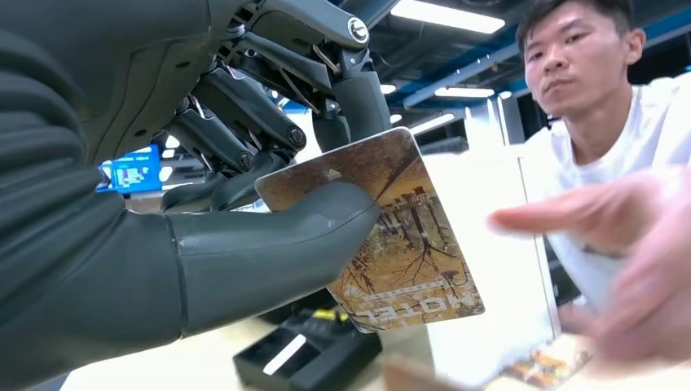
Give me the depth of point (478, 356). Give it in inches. ~11 inches
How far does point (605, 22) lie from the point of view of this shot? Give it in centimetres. ~45 centimetres
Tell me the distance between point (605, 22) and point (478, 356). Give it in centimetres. ~45 centimetres
